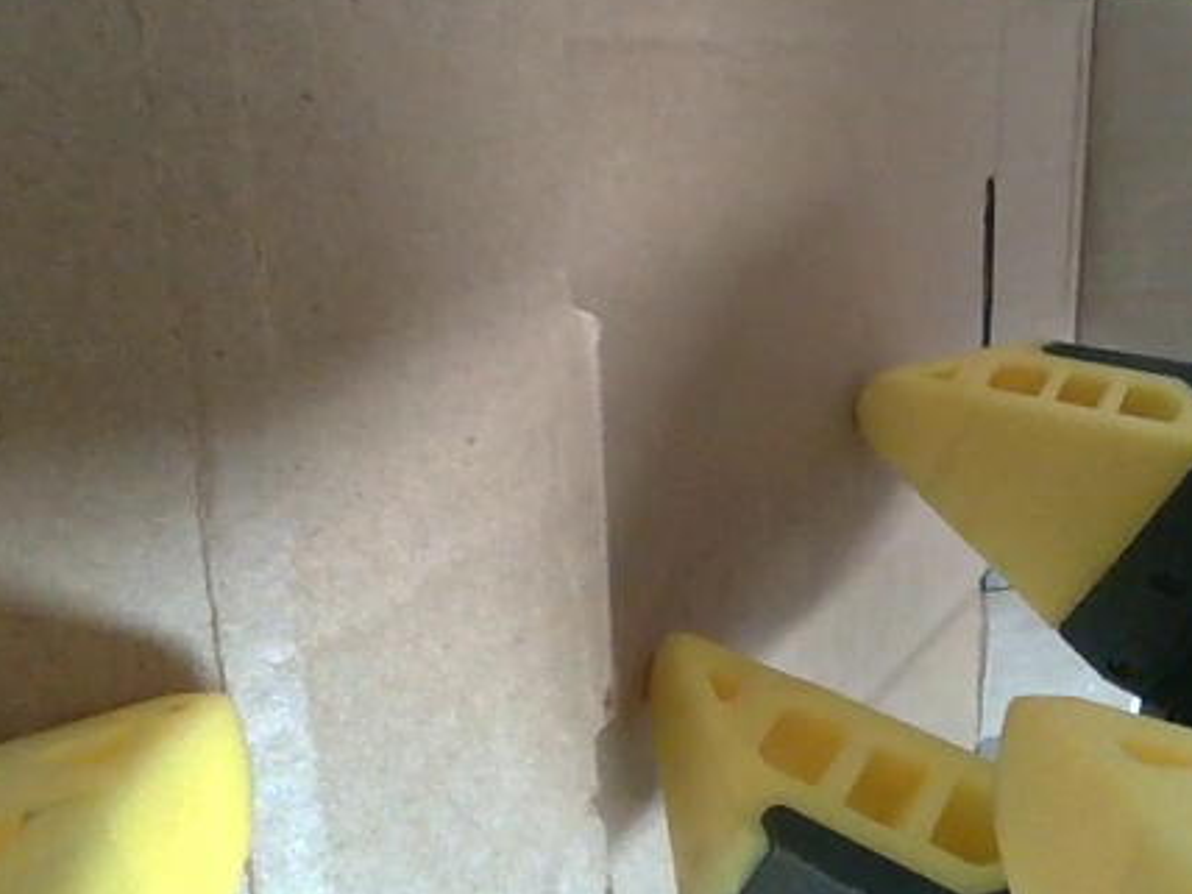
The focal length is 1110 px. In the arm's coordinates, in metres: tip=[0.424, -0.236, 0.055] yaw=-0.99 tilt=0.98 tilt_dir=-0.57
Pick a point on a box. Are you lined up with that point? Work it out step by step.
Box: at (343, 207)
Where the gripper would land if lowered straight down: (294, 633)
Error right in the picture ≈ 0.007 m
Error up in the picture ≈ 0.046 m
Picture right, in the arm's axes = (cos(yaw), sin(yaw)) = (cos(-0.99), sin(-0.99)) = (0.549, -0.836)
Picture up, in the arm's axes = (-sin(yaw), cos(yaw)) = (0.836, 0.549)
Move = error right × picture right + error up × picture up = 0.007 × (0.549, -0.836) + 0.046 × (0.836, 0.549) = (0.042, 0.019) m
Goal = tip + move = (0.424, -0.236) + (0.042, 0.019) = (0.466, -0.217) m
Distance to move = √(0.042² + 0.019²) = 0.046 m
Lined up (within 0.02 m)? 0.046 ≥ 0.02, so no
